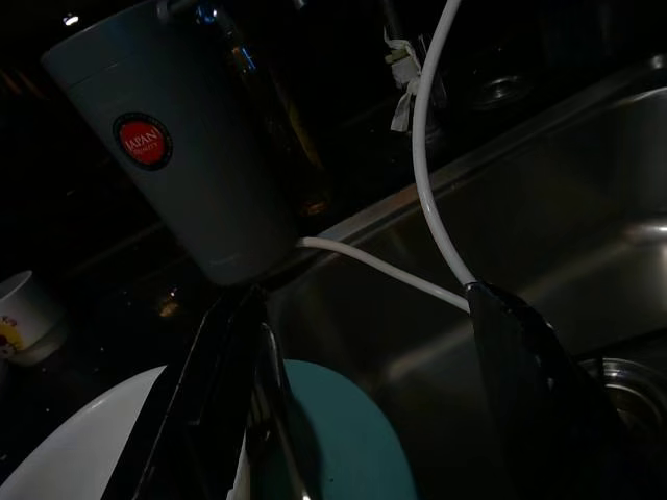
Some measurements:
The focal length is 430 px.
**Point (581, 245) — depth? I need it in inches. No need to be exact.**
about 19 in

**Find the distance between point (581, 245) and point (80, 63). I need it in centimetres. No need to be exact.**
about 50 cm

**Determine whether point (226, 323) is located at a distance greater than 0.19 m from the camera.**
no

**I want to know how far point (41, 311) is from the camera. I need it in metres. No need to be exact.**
about 0.43 m

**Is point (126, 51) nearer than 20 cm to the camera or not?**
no

